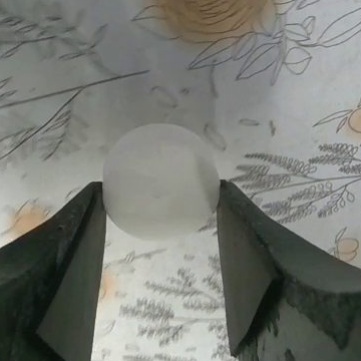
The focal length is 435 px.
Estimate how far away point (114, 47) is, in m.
0.147
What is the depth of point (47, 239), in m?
0.094
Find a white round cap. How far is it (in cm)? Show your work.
Pixel: (159, 181)
Edge pixels: (102, 182), (219, 182)
Apparent span = 219 - 102 = 117 px
True span ≈ 3.8 cm
Depth = focal length × true span / apparent span = 435 × 3.8 / 117 = 14.1 cm
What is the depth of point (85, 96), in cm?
15.4
